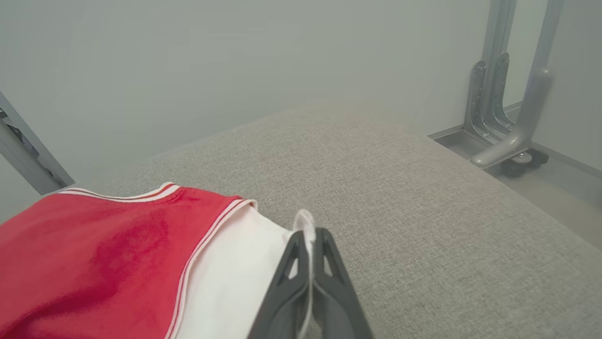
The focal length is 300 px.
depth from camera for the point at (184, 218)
19.6 centimeters
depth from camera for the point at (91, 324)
14.5 centimeters
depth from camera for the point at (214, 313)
14.7 centimeters
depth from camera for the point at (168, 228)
19.0 centimeters
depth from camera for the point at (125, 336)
14.3 centimeters
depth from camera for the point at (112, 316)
14.9 centimeters
